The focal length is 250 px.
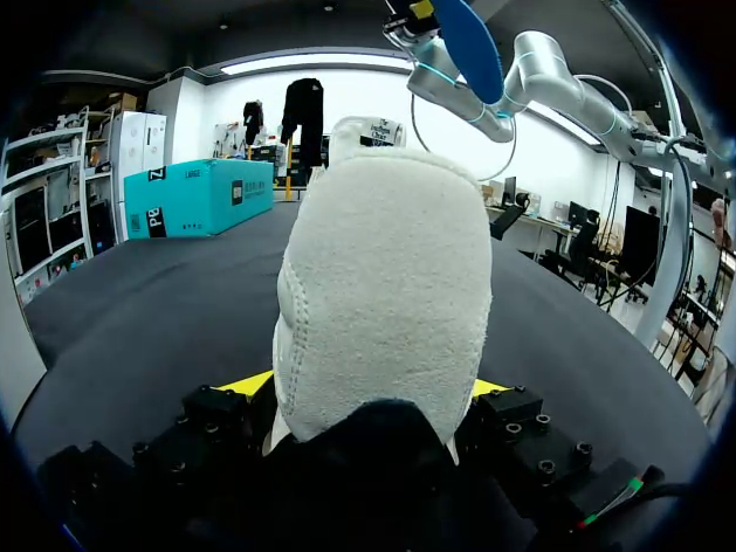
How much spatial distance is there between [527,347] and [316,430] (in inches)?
7.79

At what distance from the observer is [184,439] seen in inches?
1.75

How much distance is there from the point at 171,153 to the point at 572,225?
239.43 inches

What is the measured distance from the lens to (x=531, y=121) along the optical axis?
2.683 m

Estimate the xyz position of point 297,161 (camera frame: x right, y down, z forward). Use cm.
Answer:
(-80.4, -132.3, 256.2)

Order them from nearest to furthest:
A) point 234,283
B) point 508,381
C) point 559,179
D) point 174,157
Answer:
point 508,381 → point 234,283 → point 174,157 → point 559,179

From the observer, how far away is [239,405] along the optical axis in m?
0.064

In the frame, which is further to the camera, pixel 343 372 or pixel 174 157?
pixel 174 157

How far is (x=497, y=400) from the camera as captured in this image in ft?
0.225

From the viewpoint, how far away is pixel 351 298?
5.9cm

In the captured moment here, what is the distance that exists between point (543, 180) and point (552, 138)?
826 millimetres

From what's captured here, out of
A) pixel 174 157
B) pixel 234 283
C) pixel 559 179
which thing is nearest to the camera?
pixel 234 283

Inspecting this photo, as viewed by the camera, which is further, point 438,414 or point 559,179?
point 559,179

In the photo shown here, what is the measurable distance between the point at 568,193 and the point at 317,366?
4927mm

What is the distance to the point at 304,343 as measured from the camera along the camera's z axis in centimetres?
6.1

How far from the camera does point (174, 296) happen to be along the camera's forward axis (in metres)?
0.201

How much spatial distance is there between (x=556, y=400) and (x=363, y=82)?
364.0 cm

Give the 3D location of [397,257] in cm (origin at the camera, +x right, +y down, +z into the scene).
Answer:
(0.7, -0.4, 5.9)

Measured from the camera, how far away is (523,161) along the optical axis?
2.959 metres

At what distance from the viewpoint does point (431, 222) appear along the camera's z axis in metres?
0.060

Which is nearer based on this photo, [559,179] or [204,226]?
[204,226]

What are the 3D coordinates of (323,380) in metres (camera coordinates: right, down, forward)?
(-0.012, 0.028, 0.061)
